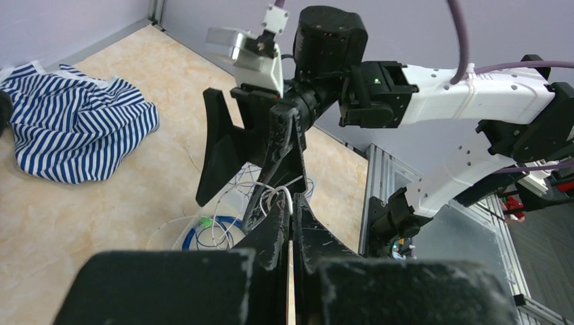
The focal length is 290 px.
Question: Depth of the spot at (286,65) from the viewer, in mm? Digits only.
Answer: 811

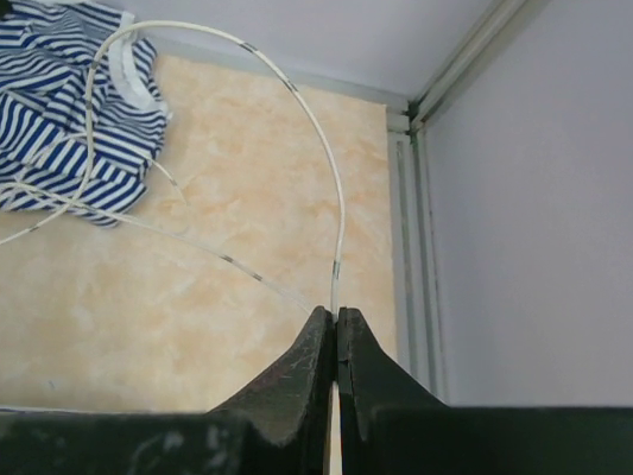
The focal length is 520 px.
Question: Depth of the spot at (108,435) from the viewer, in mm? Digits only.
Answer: 34

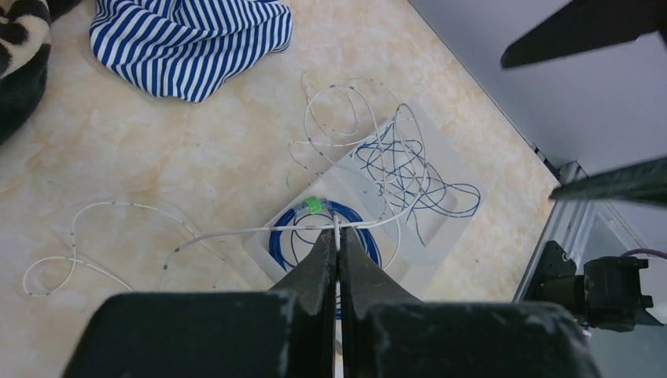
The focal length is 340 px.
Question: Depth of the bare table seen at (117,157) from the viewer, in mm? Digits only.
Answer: 336

